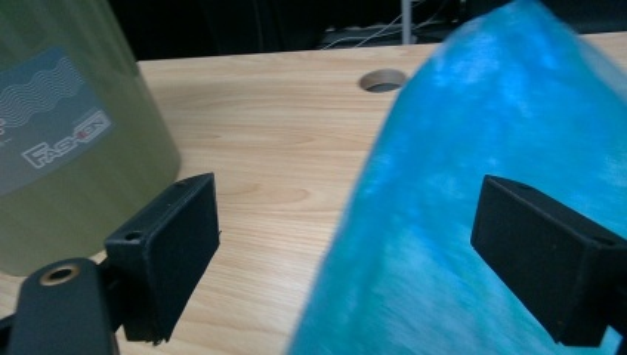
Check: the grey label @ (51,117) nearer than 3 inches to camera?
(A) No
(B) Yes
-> A
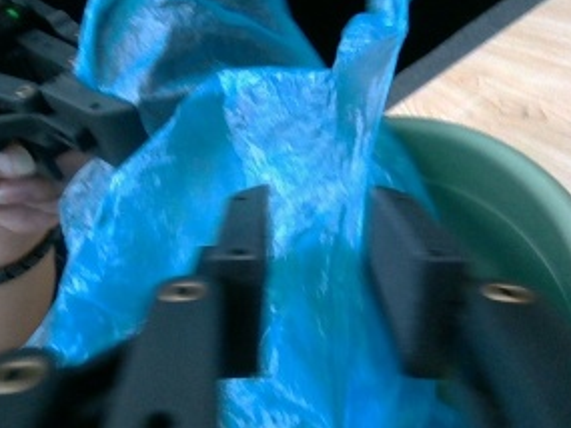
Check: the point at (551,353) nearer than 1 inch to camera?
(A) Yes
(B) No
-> B
